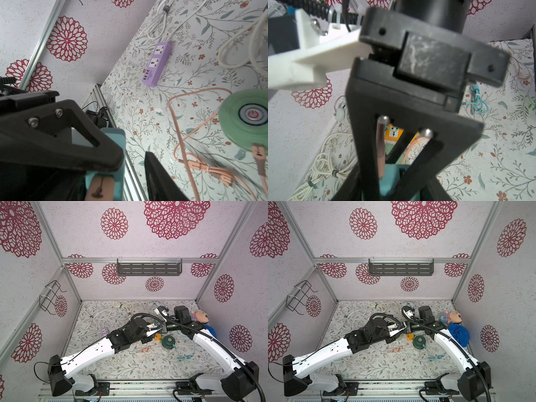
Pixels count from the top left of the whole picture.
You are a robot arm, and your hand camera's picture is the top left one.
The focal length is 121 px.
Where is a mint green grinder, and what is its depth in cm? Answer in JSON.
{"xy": [252, 123], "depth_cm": 16.5}
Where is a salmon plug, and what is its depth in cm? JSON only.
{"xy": [257, 150], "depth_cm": 15.4}
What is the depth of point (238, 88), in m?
0.274
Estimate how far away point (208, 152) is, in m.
0.276
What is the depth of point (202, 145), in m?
0.289
